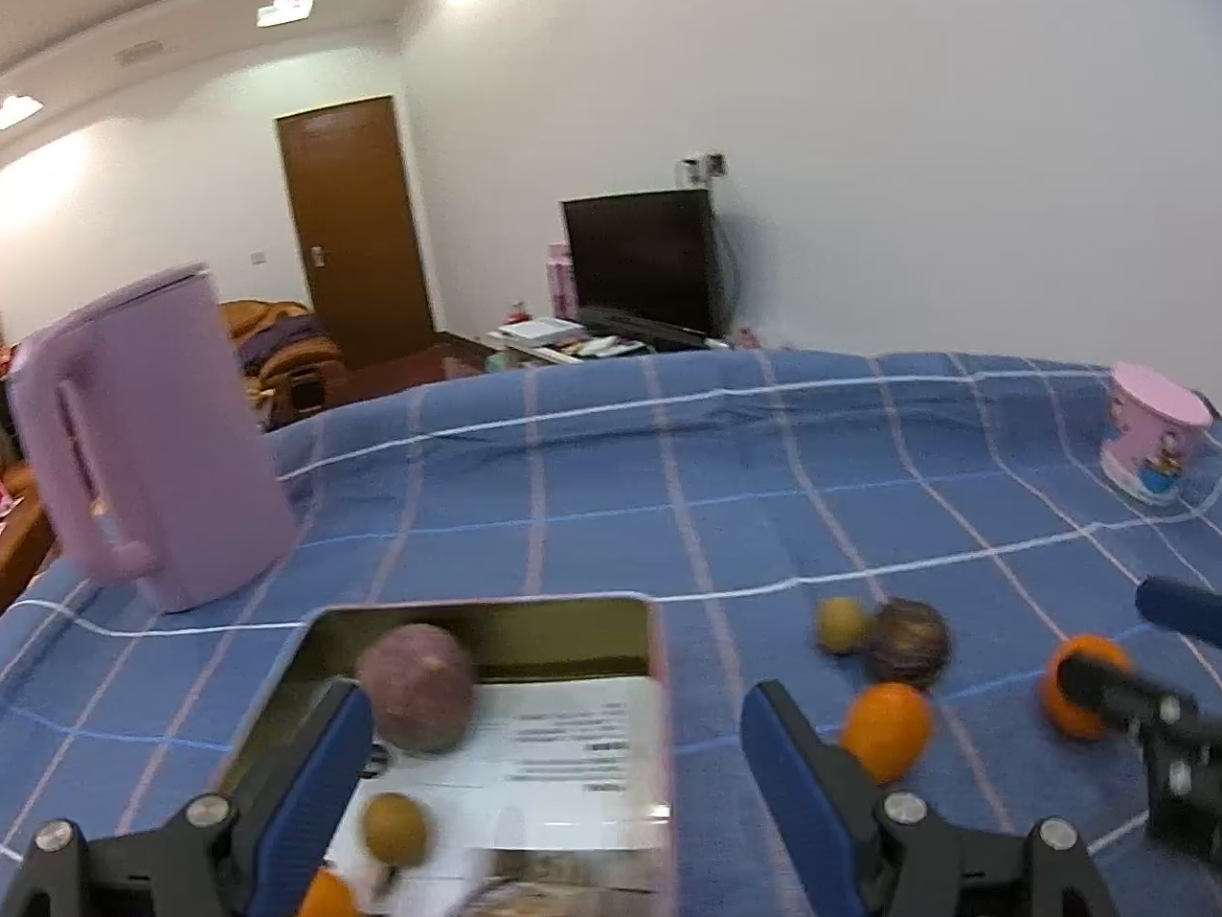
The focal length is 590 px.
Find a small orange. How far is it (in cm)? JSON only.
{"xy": [887, 730], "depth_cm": 16.9}
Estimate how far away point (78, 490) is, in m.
0.240
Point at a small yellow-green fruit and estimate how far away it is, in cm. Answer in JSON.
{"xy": [397, 838], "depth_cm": 16.9}
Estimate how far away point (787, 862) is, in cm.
15.9
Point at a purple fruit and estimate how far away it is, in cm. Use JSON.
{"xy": [414, 675], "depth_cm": 20.0}
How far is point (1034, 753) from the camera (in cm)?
16.3
